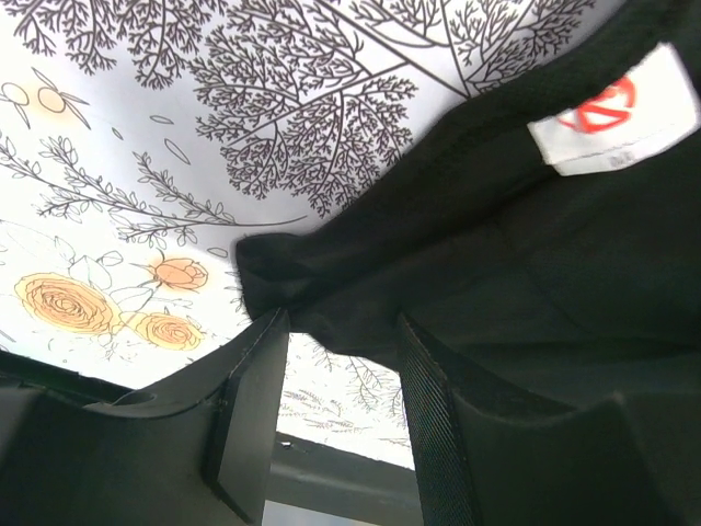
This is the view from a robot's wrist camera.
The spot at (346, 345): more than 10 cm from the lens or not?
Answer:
Yes.
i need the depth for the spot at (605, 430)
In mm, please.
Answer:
Around 35 mm.
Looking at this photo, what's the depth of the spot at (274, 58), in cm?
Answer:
Around 10.2 cm.
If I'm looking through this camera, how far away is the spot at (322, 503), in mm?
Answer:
Around 342 mm.
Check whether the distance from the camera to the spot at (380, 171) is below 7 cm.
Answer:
No.
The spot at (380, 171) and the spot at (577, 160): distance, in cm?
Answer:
Around 5.2 cm.
